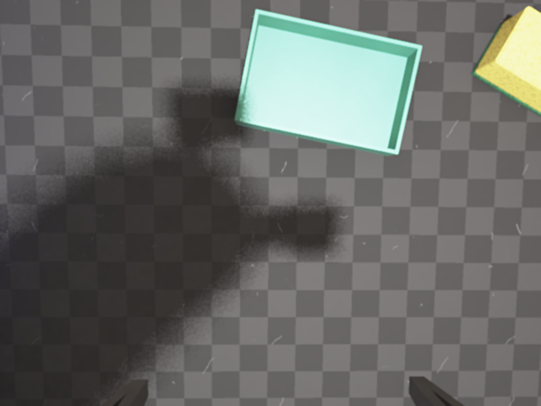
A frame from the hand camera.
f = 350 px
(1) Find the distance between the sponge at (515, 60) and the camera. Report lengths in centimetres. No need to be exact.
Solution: 32 cm
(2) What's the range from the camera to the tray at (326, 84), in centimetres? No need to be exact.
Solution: 35 cm
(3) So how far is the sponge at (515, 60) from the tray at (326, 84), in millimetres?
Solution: 168 mm
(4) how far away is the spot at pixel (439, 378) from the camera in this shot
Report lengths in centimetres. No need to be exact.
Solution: 38 cm
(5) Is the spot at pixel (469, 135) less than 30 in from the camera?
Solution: yes
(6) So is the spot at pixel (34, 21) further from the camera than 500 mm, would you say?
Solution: no
